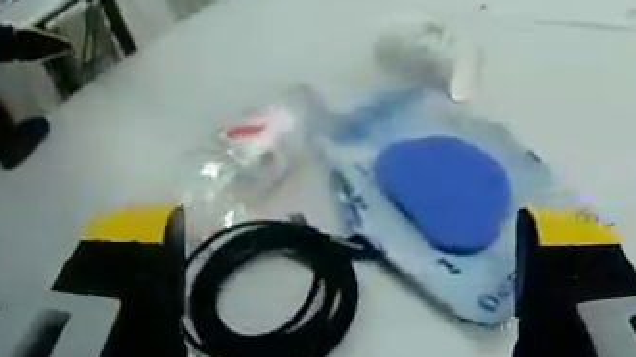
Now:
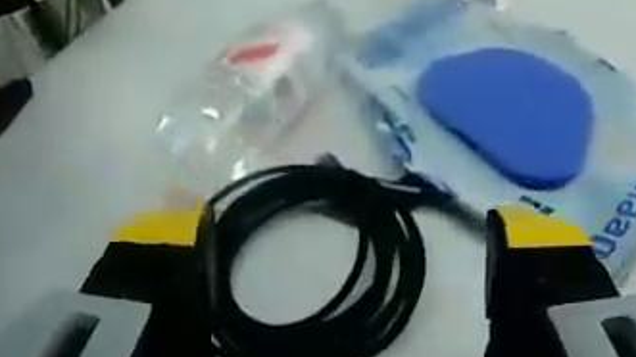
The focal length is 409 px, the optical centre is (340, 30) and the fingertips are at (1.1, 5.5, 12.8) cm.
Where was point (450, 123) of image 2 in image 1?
[395, 198]
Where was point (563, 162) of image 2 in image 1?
[478, 235]
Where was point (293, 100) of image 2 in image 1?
[275, 168]
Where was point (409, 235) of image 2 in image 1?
[350, 278]
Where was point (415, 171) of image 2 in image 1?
[361, 233]
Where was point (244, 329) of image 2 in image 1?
[224, 336]
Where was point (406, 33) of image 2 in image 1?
[374, 116]
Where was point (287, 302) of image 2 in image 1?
[257, 319]
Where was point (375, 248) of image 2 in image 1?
[325, 285]
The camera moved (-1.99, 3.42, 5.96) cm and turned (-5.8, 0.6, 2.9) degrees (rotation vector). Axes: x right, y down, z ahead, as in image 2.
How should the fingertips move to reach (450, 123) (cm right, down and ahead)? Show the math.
Same point in image 1: (395, 198)
Lens distortion: small
With the camera's turn undone = (395, 198) rotated by (5.8, -0.6, -2.9) degrees = (396, 148)
Shift in x = 396 - 450 = -54 px
Pixels from centre = 396 - 340 = 56 px
Depth = (focal length × move right - pixels from centre × move ahead) / shift = (409 × (-1.99) - 56 × 5.96) / (-54) = (-813.91 - 333.76) / (-54) = -1147.67 / (-54) = 21.3 cm
Right of the camera ≈ 6.0 cm
Down from the camera ≈ 5.1 cm
Offset = (right, down, depth) - fingertips = (6.0, 5.1, 21.3) - (1.1, 5.5, 12.8) = (4.9, -0.4, 8.5) cm
If I closed now, would that point be between the fingertips? no
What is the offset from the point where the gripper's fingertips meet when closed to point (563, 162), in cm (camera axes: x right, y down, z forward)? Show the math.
Same point in image 1: (478, 235)
Lens distortion: too large to triangulate
Estimated depth ≈ 16.2 cm
Right of the camera ≈ 10.4 cm
Down from the camera ≈ 6.1 cm
Offset = (right, down, depth) - fingertips = (10.4, 6.1, 16.2) - (1.1, 5.5, 12.8) = (9.3, 0.6, 3.4) cm
If I closed now, would that point be between the fingertips? no
